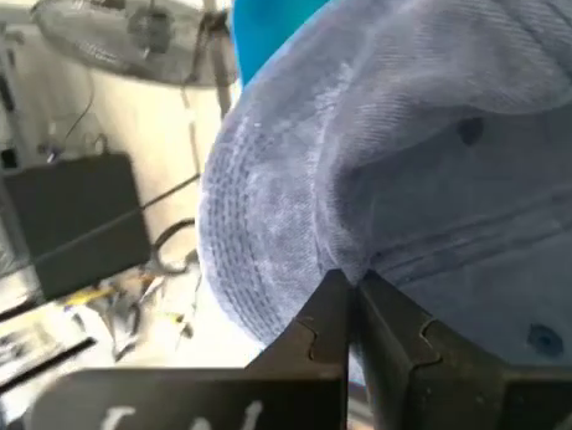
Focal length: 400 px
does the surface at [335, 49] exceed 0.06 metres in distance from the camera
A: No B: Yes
B
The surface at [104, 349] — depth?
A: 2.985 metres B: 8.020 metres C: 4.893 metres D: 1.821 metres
A
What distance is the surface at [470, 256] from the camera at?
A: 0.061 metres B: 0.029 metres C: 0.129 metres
C
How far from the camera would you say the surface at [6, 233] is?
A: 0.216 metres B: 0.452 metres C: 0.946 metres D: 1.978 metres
D
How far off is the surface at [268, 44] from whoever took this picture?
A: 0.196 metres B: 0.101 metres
A
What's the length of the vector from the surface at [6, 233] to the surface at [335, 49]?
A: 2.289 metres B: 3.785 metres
A
